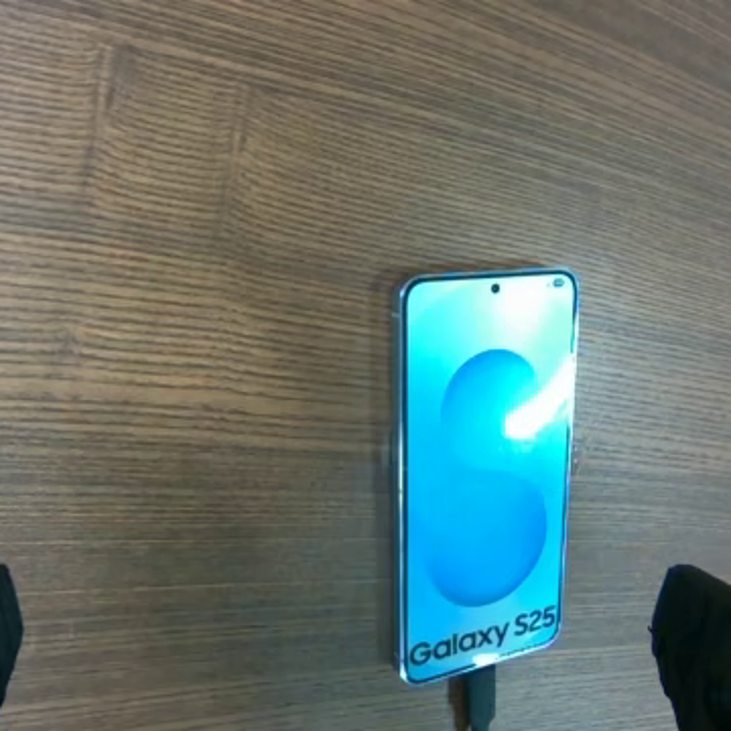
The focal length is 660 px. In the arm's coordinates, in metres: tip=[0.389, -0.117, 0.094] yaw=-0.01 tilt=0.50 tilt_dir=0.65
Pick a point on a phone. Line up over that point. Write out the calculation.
Phone: pixel (486, 366)
Where the gripper would land: (193, 428)
Gap right in the image ≈ 0.097 m
Gap up in the image ≈ 0.015 m
Image right, in the arm's axes = (cos(yaw), sin(yaw)) = (cos(-0.01), sin(-0.01)) = (1.000, -0.010)
Image up, in the arm's axes = (-sin(yaw), cos(yaw)) = (0.010, 1.000)
Move = gap right × image right + gap up × image up = 0.097 × (1.000, -0.010) + 0.015 × (0.010, 1.000) = (0.097, 0.014) m
New position = tip + move = (0.389, -0.117) + (0.097, 0.014) = (0.486, -0.103) m
Distance to move = √(0.097² + 0.014²) = 0.098 m
Already lined up (within 0.02 m)? 0.098 ≥ 0.02, so no
